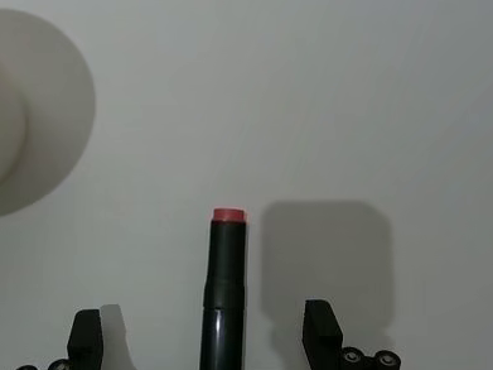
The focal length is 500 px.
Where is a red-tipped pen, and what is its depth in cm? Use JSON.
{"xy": [220, 277], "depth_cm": 18.0}
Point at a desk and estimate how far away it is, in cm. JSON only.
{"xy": [421, 59], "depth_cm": 21.4}
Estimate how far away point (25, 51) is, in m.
0.22
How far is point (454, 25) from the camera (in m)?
0.22
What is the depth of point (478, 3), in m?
0.22
